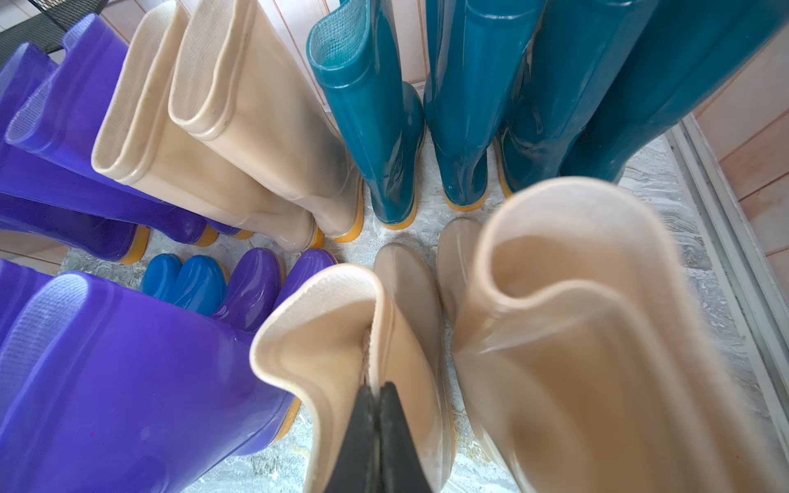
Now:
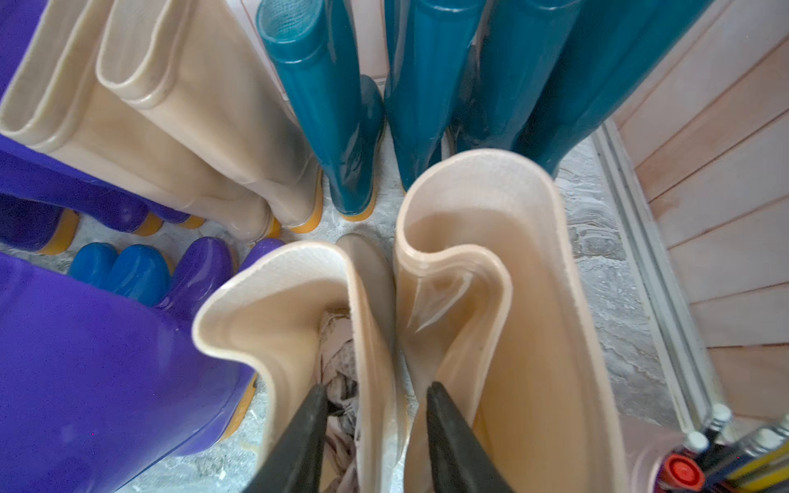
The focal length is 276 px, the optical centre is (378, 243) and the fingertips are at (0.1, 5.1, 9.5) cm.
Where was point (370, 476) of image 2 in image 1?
out of view
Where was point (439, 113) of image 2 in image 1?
[488, 120]
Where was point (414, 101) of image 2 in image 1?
[461, 109]
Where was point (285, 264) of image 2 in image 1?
[328, 286]
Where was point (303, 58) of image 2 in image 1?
[351, 82]
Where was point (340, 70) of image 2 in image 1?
[383, 83]
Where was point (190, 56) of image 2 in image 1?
[246, 86]
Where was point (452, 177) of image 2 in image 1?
[531, 206]
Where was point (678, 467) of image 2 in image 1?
out of view
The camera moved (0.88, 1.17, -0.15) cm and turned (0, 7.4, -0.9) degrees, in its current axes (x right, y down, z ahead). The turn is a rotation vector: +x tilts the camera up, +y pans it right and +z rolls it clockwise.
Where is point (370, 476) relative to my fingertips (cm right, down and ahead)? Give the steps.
Match in image 1: out of view, so can't triangulate
Depth ≈ 8.6 cm
Right of the camera ≈ -0.3 cm
Down from the camera ≈ 6.8 cm
Offset = (right, down, depth) − fingertips = (-0.3, 6.8, 8.6) − (0.1, 5.1, 9.5) = (-0.4, 1.7, -0.9) cm
Between the fingers? maybe
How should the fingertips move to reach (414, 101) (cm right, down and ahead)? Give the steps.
Match in image 1: (461, 109)
Lens distortion: small
With the camera's turn undone = (461, 109) rotated by (0, -7.4, 0.9) degrees = (425, 114)
Disparity in y = 114 − 101 = 13 px
Pixels from centre = 114 − 243 = -129 px
Depth = (focal length × move down − pixels from centre × move ahead) ÷ disparity = (276 × 1.17 − (-129) × (-0.15)) ÷ 13 = (322.92 − 19.35) ÷ 13 = 303.57 ÷ 13 = 23.4 cm
Right of the camera ≈ 3.0 cm
Down from the camera ≈ -11.2 cm
Offset = (right, down, depth) − fingertips = (3.0, -11.2, 23.4) − (0.1, 5.1, 9.5) = (2.9, -16.3, 13.9) cm
Between the fingers? no
